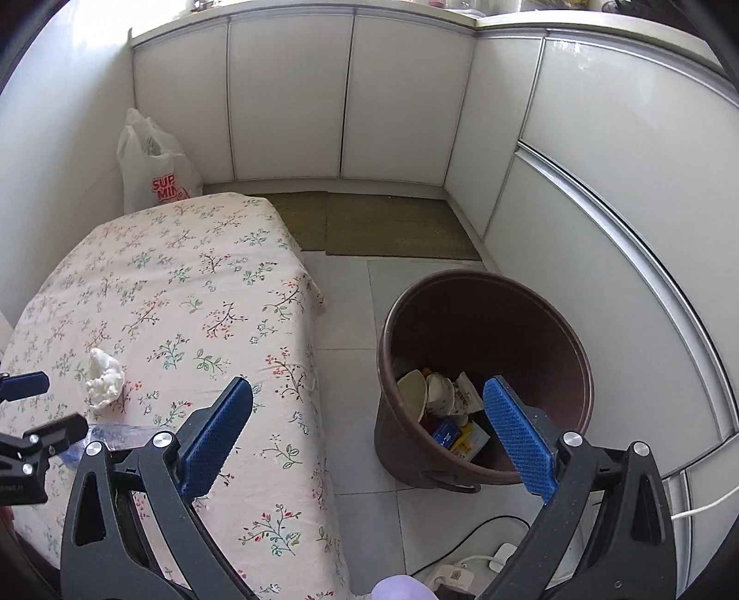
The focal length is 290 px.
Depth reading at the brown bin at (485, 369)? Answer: Its depth is about 0.439 m.
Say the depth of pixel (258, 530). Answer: Around 0.158 m.
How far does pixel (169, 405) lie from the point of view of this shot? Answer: It's about 0.218 m away.
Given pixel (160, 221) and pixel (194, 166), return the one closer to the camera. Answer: Pixel (160, 221) is closest.
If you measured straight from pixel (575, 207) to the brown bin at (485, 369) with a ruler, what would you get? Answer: About 0.339 m apart.
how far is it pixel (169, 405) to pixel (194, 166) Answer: Close to 0.958 m.
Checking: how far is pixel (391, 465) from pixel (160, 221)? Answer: They're about 0.593 m apart.
